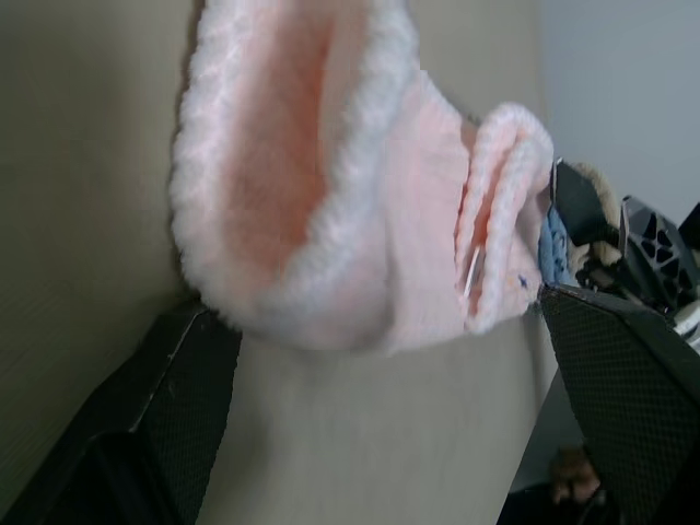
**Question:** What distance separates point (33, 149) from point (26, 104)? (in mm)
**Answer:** approx. 7 mm

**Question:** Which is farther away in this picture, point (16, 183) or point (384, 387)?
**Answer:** point (384, 387)

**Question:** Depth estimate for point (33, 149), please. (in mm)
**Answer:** approx. 65 mm

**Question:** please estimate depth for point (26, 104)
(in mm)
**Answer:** approx. 64 mm

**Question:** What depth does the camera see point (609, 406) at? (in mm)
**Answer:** approx. 74 mm

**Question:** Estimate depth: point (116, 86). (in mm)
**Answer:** approx. 75 mm

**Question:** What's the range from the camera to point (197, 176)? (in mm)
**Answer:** approx. 77 mm

